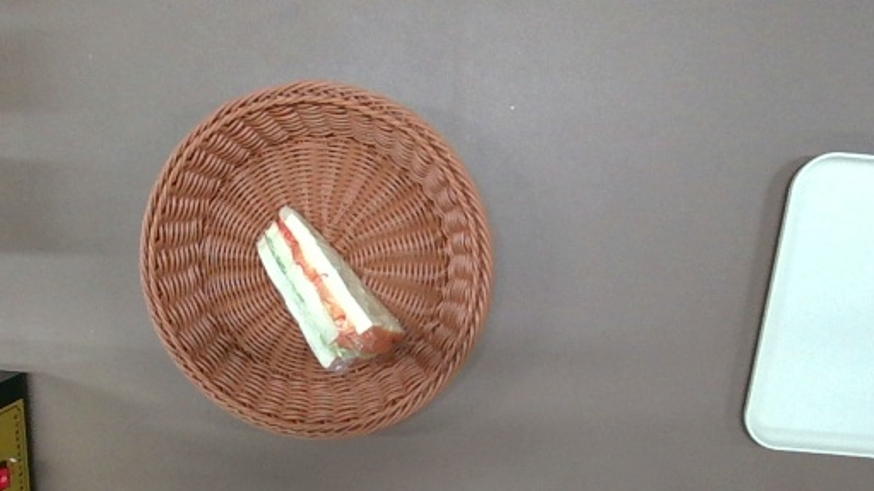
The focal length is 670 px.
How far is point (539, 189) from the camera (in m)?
0.58
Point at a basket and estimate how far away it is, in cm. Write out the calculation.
Location: (200, 177)
Edge pixels: (191, 133), (443, 386)
Size in the image = √((443 - 191)² + (386 - 133)²) = 357 px
Physical size ≈ 29.2 cm
Depth = focal length × physical size / size in the image = 670 × 29.2 / 357 = 54.8 cm
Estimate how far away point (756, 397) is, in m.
0.60
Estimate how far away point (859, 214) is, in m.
0.56
